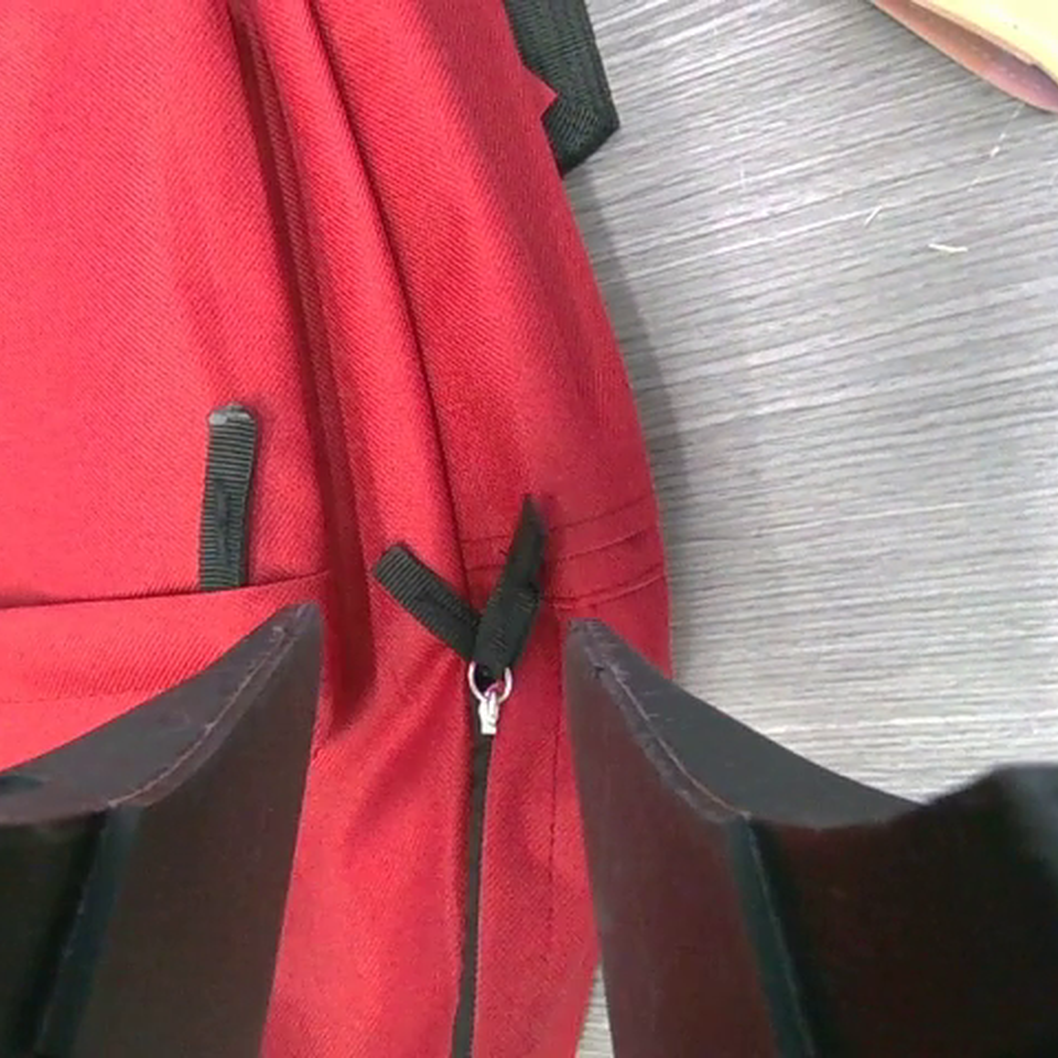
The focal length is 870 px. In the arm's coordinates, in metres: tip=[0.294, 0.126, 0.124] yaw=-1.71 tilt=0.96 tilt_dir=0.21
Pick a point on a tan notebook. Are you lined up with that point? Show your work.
Tan notebook: at (1041, 49)
Going straight down, the gripper lands at: (542, 610)
Error right in the image ≈ 0.100 m
Error up in the image ≈ 0.122 m
Image right, in the arm's axes = (cos(yaw), sin(yaw)) = (cos(-1.71), sin(-1.71)) = (-0.139, -0.990)
Image up, in the arm's axes = (-sin(yaw), cos(yaw)) = (0.990, -0.139)
Move = error right × image right + error up × image up = 0.100 × (-0.139, -0.990) + 0.122 × (0.990, -0.139) = (0.107, -0.116) m
New position = tip + move = (0.294, 0.126) + (0.107, -0.116) = (0.401, 0.010) m
Length of the move = √(0.107² + (-0.116)²) = 0.158 m
Lined up (within 0.02 m)? 0.158 ≥ 0.02, so no
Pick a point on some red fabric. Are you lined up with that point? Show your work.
Red fabric: at (51, 230)
Going straight down, the gripper lands at: (542, 610)
Error right in the image ≈ -0.109 m
Error up in the image ≈ 0.089 m
Image right, in the arm's axes = (cos(yaw), sin(yaw)) = (cos(-1.71), sin(-1.71)) = (-0.139, -0.990)
Image up, in the arm's axes = (-sin(yaw), cos(yaw)) = (0.990, -0.139)
Move = error right × image right + error up × image up = -0.109 × (-0.139, -0.990) + 0.089 × (0.990, -0.139) = (0.103, 0.096) m
New position = tip + move = (0.294, 0.126) + (0.103, 0.096) = (0.397, 0.222) m
Length of the move = √(0.103² + 0.096²) = 0.141 m
Lined up (within 0.02 m)? 0.141 ≥ 0.02, so no
